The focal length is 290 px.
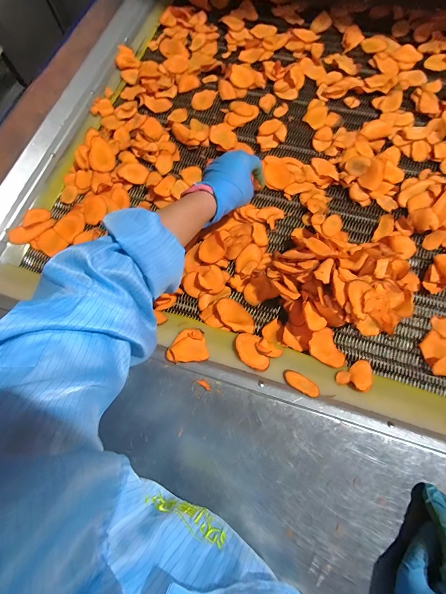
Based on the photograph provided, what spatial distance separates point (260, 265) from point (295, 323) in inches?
4.18

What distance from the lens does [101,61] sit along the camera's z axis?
0.601m

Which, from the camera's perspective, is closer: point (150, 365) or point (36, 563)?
point (36, 563)

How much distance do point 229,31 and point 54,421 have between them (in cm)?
82.2

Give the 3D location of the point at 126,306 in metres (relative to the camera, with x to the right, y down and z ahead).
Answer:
(-0.094, 0.009, 0.284)

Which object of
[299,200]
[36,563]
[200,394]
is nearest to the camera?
[36,563]

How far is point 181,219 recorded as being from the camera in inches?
14.51

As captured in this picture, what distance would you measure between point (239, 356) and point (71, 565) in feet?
0.892

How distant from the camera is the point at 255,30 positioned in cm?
64.2

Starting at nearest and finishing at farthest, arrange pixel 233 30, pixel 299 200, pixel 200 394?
1. pixel 200 394
2. pixel 299 200
3. pixel 233 30

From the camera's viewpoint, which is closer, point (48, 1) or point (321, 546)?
point (321, 546)

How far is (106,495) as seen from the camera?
187mm

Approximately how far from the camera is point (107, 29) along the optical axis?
61.3cm

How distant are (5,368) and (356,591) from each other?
403 millimetres

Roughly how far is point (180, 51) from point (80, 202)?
0.409m

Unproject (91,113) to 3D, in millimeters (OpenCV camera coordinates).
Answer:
(-261, -364, 574)

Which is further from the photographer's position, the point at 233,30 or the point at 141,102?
the point at 233,30

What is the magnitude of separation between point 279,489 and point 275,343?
0.585ft

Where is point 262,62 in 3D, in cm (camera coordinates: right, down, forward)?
(8.2, -49.3, 60.9)

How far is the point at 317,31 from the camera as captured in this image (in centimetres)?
64.3

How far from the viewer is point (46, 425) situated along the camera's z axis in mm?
182

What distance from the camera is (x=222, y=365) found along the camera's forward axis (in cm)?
38.6

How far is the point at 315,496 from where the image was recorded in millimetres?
330
